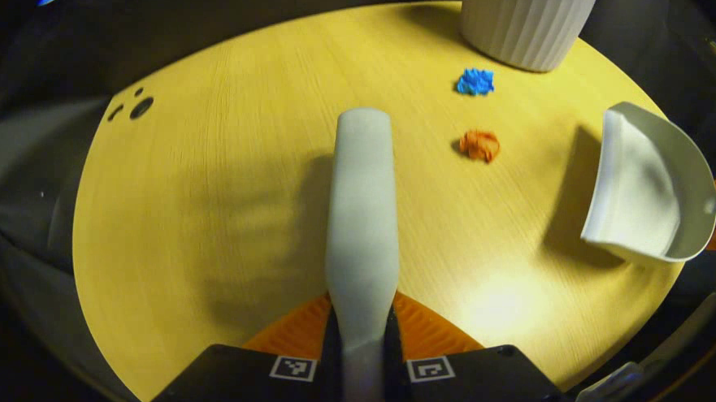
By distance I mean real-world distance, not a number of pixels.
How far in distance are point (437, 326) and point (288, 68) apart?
1.071 feet

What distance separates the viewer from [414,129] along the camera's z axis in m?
0.23

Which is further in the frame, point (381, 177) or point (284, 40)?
point (284, 40)

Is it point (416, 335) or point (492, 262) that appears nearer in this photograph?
point (416, 335)

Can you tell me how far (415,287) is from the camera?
7.01 inches

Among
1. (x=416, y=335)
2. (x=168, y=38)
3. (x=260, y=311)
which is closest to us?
(x=416, y=335)

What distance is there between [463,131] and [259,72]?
0.842 ft

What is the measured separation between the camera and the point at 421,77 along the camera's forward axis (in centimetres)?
25.9

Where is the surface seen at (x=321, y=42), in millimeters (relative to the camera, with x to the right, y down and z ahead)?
(-51, -246, 294)

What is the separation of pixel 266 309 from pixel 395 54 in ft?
1.12

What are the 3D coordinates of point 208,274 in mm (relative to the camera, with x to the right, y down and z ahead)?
(-125, 73, 186)

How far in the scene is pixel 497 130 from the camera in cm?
22.7

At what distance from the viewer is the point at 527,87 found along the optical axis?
0.25 metres

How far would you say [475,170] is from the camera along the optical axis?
211 mm

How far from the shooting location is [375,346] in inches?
3.81

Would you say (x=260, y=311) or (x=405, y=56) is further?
(x=405, y=56)

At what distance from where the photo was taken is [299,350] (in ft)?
0.28

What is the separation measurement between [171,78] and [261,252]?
358mm

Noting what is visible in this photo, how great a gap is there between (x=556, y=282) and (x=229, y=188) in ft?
1.00

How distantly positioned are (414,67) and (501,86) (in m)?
0.11

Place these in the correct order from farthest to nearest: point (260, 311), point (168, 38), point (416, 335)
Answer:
point (168, 38) → point (260, 311) → point (416, 335)

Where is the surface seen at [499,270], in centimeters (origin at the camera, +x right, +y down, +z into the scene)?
(11.1, 6.4, 17.7)

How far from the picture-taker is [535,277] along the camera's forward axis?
171 millimetres
